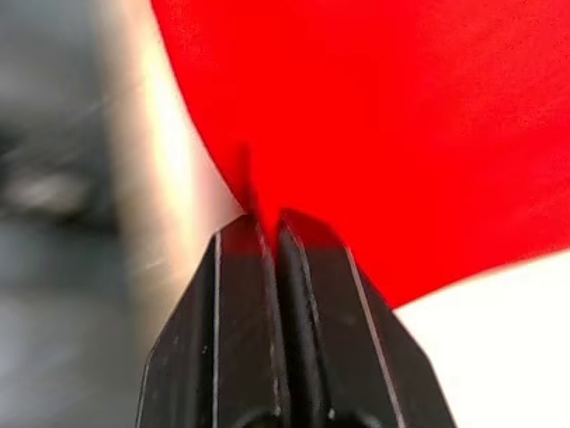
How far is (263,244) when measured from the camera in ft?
0.252

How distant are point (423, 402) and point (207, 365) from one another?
0.023m

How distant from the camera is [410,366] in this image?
2.52 inches

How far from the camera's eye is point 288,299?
0.072 metres

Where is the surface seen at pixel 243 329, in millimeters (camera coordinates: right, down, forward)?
(-5, 13, 64)

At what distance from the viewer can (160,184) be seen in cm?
17.1

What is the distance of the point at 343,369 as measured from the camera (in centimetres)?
6.3

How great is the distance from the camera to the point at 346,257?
0.075 metres

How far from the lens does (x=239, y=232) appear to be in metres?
0.082

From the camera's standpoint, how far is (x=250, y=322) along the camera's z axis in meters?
0.064

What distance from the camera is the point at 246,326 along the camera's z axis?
0.209 ft

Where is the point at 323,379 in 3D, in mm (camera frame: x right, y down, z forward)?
(4, 18, 62)

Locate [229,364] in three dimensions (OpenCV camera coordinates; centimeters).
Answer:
(-0.6, 1.6, 6.0)
